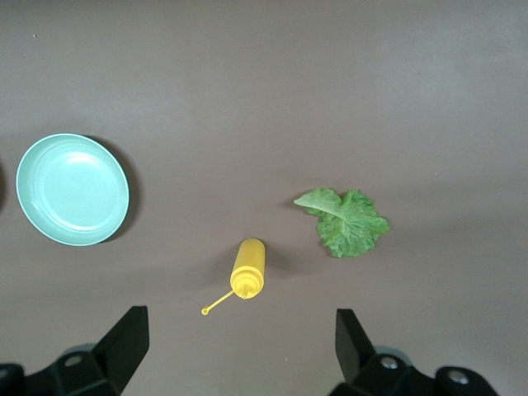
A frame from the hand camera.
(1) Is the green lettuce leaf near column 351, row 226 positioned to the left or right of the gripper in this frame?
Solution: right
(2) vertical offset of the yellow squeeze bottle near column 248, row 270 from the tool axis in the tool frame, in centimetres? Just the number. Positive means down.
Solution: 7.2
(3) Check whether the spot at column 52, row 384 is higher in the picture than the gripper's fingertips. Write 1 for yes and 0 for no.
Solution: 0
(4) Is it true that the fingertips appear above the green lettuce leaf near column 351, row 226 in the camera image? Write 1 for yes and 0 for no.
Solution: 0
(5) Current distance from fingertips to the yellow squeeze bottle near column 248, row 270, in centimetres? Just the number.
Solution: 28.8
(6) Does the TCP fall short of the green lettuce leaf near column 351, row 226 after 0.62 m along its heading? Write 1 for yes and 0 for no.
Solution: 0
